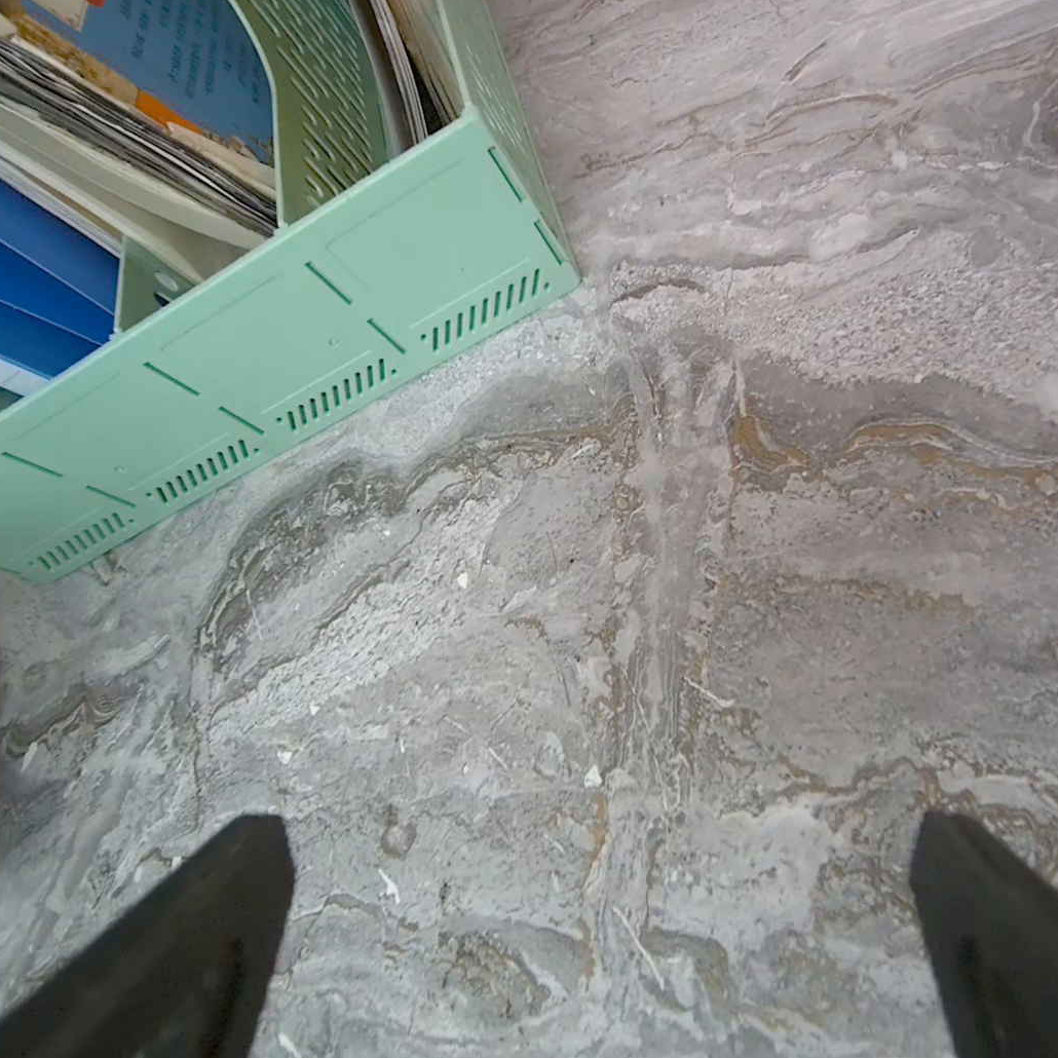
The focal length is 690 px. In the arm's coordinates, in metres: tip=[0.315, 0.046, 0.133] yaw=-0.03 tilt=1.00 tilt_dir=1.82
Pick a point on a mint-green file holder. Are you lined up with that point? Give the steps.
Mint-green file holder: pixel (259, 361)
Spot straight below the gripper: (783, 847)
Error right in the image ≈ -0.187 m
Error up in the image ≈ 0.166 m
Image right, in the arm's axes = (cos(yaw), sin(yaw)) = (cos(-0.03), sin(-0.03)) = (1.000, -0.030)
Image up, in the arm's axes = (-sin(yaw), cos(yaw)) = (0.030, 1.000)
Move = error right × image right + error up × image up = -0.187 × (1.000, -0.030) + 0.166 × (0.030, 1.000) = (-0.182, 0.172) m
Goal = tip + move = (0.315, 0.046) + (-0.182, 0.172) = (0.133, 0.218) m
Length of the move = √((-0.182)² + 0.172²) = 0.250 m
Lined up (within 0.02 m)? 0.250 ≥ 0.02, so no
